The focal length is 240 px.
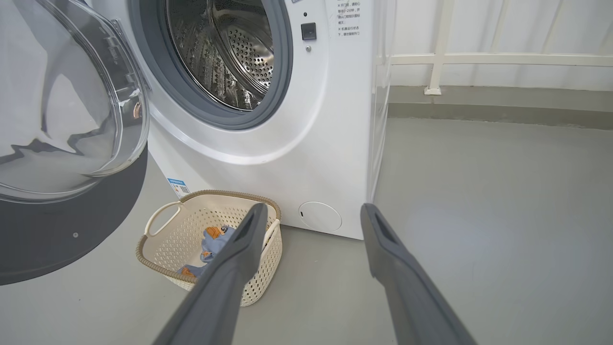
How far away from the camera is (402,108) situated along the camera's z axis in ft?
3.353

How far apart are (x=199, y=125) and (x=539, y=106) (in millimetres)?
1175

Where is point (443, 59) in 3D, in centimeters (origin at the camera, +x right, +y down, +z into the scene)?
(57.3, -46.4, 96.3)

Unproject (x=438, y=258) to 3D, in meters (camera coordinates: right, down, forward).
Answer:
(0.290, 0.188, 0.508)

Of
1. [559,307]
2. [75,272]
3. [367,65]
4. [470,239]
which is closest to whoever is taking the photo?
[367,65]

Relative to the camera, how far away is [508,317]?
1.306 feet

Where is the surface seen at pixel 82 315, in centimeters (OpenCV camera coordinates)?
(-50.7, 32.8, 51.8)

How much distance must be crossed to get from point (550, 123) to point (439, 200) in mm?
662

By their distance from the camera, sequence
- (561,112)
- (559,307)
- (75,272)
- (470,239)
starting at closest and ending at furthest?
1. (559,307)
2. (470,239)
3. (75,272)
4. (561,112)

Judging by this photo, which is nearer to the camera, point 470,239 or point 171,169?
point 470,239

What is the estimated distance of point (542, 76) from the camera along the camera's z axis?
96.5cm

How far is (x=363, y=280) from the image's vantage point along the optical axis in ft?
1.627

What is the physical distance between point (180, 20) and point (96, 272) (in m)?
0.670

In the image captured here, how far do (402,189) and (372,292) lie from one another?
0.333 m

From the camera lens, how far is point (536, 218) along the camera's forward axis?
55.0 cm

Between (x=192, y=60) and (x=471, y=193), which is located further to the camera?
(x=471, y=193)

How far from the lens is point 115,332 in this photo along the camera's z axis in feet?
1.571

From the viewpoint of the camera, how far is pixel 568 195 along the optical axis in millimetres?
588

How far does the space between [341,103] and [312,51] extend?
0.285 feet

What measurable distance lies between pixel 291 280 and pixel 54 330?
54.5 cm

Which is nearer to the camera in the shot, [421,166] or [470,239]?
[470,239]

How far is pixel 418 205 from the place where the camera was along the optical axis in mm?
638

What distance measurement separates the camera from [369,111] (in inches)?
14.30
